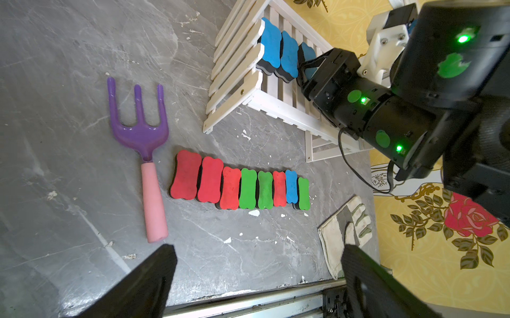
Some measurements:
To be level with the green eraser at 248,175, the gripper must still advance 9 inches.
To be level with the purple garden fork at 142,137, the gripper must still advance 7 inches.
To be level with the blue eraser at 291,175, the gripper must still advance 11 inches.
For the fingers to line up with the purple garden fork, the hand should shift 7 inches left.
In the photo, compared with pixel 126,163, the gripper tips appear lower.
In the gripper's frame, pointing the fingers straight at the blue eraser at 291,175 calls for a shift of 3 inches right and 6 inches down.
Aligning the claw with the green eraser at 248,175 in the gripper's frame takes 1 inch left and 4 inches down.
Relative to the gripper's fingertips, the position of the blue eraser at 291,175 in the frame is higher.
